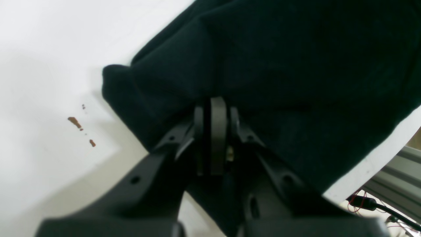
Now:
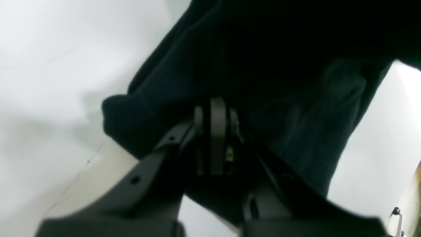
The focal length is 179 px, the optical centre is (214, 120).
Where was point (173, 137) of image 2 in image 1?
on the gripper
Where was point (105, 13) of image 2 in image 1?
out of view
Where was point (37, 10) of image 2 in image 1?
out of view
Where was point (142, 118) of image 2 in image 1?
moved
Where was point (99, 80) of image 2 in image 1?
out of view
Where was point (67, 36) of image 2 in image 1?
out of view
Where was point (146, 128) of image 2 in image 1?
moved
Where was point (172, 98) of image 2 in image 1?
moved
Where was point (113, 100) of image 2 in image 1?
moved
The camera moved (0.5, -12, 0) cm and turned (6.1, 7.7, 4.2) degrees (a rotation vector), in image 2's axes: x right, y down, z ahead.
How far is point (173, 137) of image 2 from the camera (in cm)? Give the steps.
In image 1: it moves with the camera, so can't triangulate
Depth ≈ 8.8 cm
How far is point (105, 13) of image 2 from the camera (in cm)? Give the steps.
In image 1: out of view, so can't triangulate
Depth ≈ 9.6 cm
